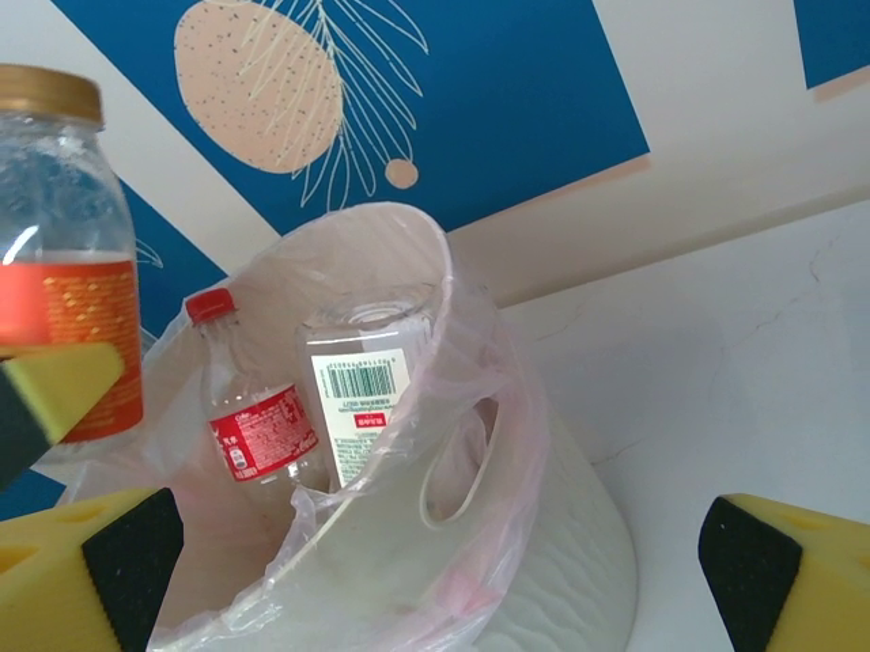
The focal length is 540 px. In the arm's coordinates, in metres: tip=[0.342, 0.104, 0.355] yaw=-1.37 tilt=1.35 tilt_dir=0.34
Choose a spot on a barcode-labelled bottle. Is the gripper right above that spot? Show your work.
Barcode-labelled bottle: pixel (363, 342)
Spot straight below the gripper: below the image
Gap right in the image ≈ -0.050 m
Gap up in the image ≈ 0.096 m
Image right, in the arm's axes = (cos(yaw), sin(yaw)) = (cos(-1.37), sin(-1.37)) = (0.199, -0.980)
Image up, in the arm's axes = (-sin(yaw), cos(yaw)) = (0.980, 0.199)
Move = gap right · image right + gap up · image up = -0.050 · (0.199, -0.980) + 0.096 · (0.980, 0.199) = (0.084, 0.068) m
Goal = tip + move = (0.342, 0.104) + (0.084, 0.068) = (0.426, 0.172) m
Distance to move = √(0.084² + 0.068²) = 0.108 m
Lined up (within 0.02 m)? 0.108 ≥ 0.02, so no
